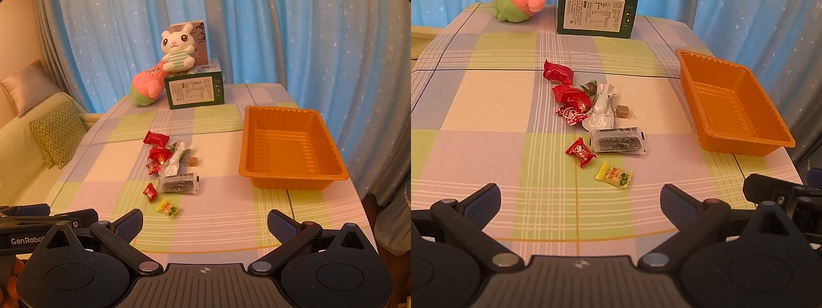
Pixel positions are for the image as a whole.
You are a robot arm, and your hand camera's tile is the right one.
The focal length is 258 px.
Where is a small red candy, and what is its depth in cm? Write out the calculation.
Position in the image: (581, 151)
Opposite edges: (572, 144), (588, 163)
Size in pixels = √((588 − 572)² + (163 − 144)²) = 25 px
True size ≈ 3.7 cm
Distance from the camera = focal length × true size / size in pixels = 258 × 3.7 / 25 = 38.2 cm
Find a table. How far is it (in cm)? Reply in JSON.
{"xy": [478, 98], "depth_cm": 43.8}
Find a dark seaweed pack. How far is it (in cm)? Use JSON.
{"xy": [617, 140], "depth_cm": 37.8}
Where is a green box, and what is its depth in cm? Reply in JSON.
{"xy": [596, 11], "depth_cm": 61.0}
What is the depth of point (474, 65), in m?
0.507
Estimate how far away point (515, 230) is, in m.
0.284
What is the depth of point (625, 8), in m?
0.610
